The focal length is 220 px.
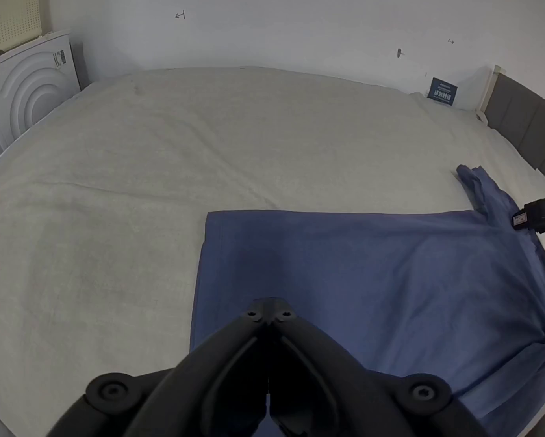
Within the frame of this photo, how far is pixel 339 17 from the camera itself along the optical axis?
64.2cm

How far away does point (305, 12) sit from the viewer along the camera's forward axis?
64.1cm

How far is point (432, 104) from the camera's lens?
0.72 m

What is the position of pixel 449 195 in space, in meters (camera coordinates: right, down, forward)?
(0.314, -0.034, 0.318)

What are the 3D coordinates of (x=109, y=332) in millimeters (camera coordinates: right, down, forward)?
(-150, 111, 157)

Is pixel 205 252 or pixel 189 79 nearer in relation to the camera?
pixel 205 252

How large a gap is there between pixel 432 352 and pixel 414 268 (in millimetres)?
98

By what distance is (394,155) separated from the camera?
0.38 metres

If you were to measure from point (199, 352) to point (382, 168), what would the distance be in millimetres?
372

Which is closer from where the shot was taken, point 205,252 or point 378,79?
point 205,252

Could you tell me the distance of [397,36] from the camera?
2.168 ft

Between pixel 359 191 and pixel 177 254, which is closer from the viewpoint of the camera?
pixel 177 254

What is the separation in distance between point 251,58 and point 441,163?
0.85m

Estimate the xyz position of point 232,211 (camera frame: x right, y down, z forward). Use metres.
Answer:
(-0.046, -0.007, 0.256)

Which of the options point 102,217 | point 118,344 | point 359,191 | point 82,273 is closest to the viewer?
point 118,344

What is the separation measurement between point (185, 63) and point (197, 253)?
1.01 m

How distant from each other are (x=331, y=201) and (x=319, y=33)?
861 millimetres

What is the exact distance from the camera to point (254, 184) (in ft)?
0.96

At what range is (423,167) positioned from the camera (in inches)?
14.43

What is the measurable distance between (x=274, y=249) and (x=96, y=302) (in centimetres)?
19.6

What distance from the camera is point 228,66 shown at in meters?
0.83

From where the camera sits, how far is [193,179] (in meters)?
0.29

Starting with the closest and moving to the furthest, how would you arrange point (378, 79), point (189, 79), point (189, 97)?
point (189, 97) < point (189, 79) < point (378, 79)
